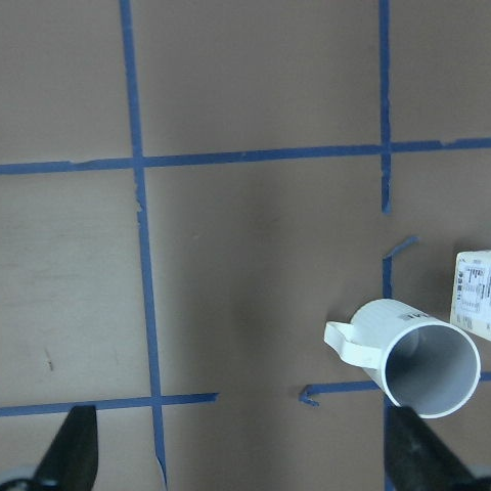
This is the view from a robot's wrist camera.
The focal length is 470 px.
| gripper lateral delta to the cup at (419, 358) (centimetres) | right by 20.0 |
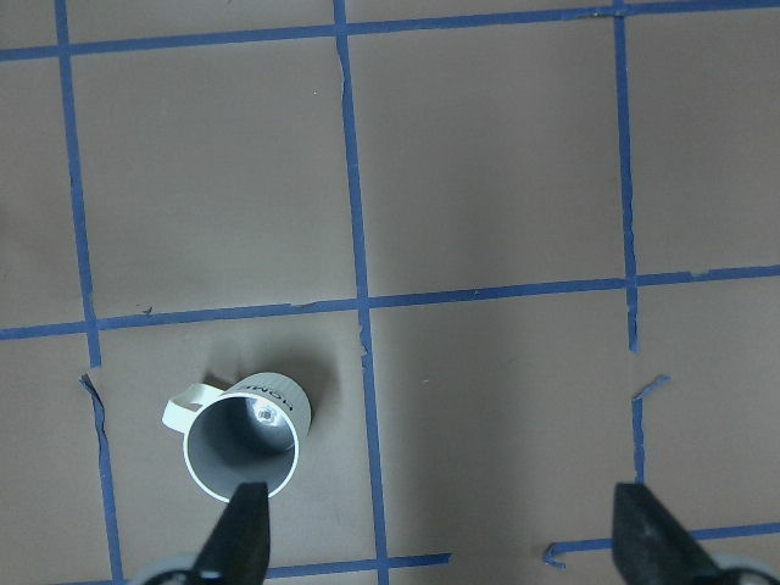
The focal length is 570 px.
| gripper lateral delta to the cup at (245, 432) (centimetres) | left by 14.6 |
